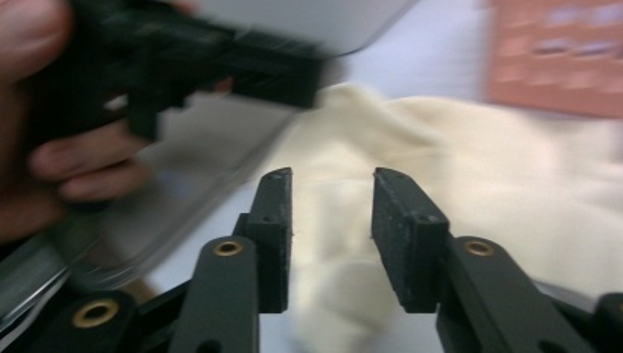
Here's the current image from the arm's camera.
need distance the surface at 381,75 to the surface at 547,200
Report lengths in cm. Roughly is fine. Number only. 14
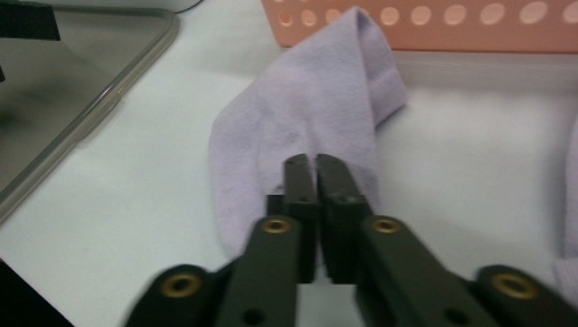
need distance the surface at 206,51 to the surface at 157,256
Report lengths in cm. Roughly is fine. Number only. 15
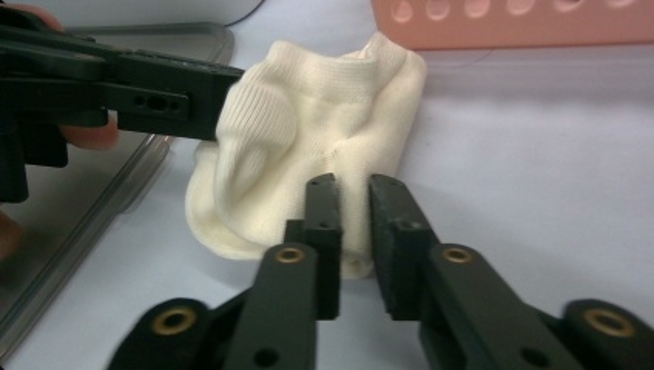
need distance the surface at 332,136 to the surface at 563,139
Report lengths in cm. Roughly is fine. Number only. 8
